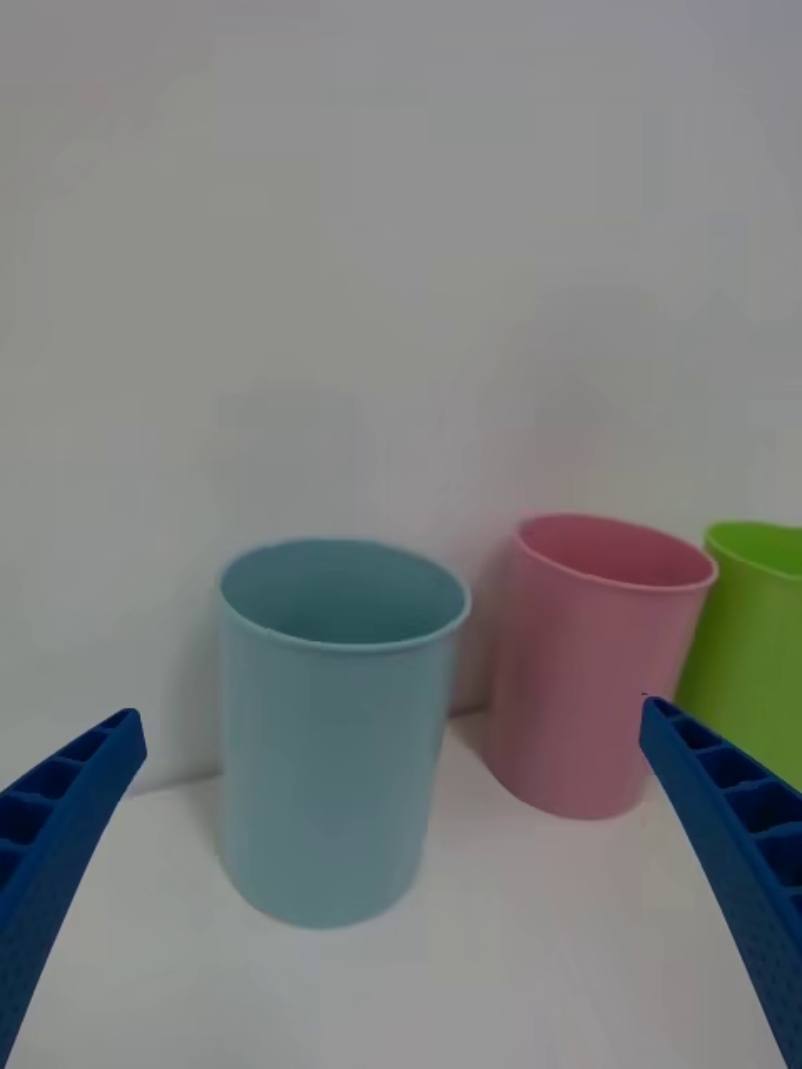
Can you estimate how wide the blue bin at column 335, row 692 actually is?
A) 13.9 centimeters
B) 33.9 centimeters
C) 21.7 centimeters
A
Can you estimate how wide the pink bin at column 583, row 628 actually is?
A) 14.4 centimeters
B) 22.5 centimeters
A
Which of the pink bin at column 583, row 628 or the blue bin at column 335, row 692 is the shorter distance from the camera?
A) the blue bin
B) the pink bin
A
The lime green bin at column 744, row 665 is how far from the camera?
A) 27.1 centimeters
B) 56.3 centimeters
B
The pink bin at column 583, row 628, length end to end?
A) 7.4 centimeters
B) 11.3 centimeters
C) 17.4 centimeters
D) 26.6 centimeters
D
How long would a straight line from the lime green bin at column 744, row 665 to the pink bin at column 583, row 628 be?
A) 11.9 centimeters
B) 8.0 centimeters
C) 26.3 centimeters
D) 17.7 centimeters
D
